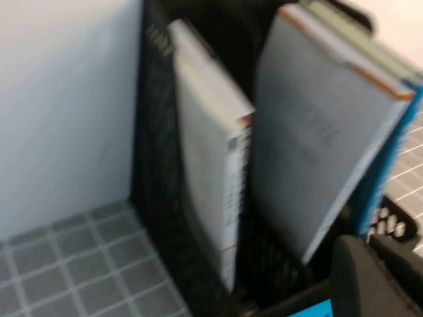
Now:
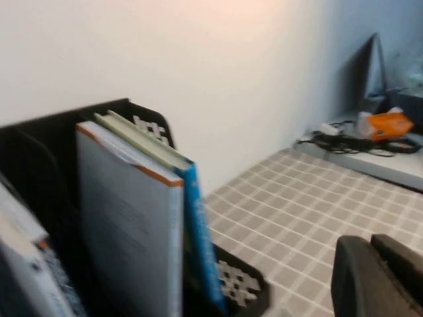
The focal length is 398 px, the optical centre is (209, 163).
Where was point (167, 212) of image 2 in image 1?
[374, 128]
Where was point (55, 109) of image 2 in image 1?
out of view
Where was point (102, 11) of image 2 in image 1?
out of view
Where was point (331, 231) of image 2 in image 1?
out of view
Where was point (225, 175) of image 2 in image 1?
hidden
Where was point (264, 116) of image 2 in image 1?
out of view
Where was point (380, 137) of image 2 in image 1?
out of view
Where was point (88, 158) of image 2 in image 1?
[280, 48]
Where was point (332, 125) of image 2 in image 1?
out of view
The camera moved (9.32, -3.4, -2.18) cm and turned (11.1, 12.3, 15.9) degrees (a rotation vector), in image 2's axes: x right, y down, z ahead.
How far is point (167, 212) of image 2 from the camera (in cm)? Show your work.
In image 1: (374, 128)
Lens distortion: small
Corrected for the turn = (374, 128) rotated by (-11.1, -12.3, -15.9) degrees = (276, 175)
Parallax in x = 276 - 167 = 109 px
Pixels from centre = 276 - 209 = 67 px
Depth = (focal length * move right - pixels from centre * move ahead) / parallax = (398 * 9.32 - 67 * (-2.18)) / 109 = (3709.36 - (-146.06)) / 109 = 3855.42 / 109 = 35.4 cm
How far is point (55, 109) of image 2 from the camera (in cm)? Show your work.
In image 1: out of view, so can't triangulate
Estimated depth: about 51.0 cm
